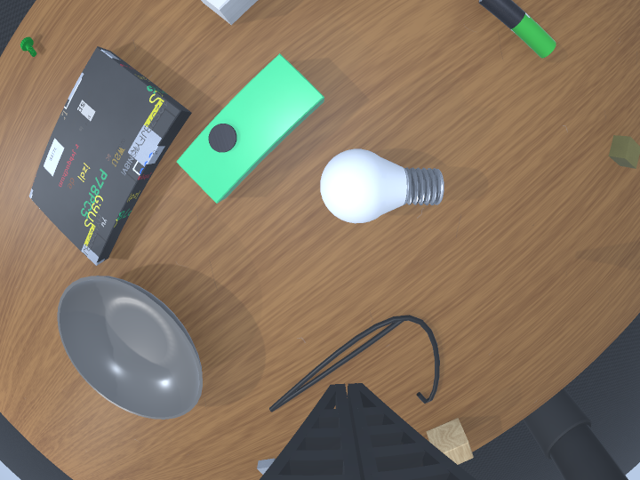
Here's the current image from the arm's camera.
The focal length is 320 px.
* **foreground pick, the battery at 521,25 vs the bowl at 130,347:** battery
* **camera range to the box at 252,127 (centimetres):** 19.8
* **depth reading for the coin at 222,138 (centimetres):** 19.7
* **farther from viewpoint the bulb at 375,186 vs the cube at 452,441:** cube
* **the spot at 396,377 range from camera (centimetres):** 28.6
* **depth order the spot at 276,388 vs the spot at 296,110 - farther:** spot at 276,388
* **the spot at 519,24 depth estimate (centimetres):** 17.6
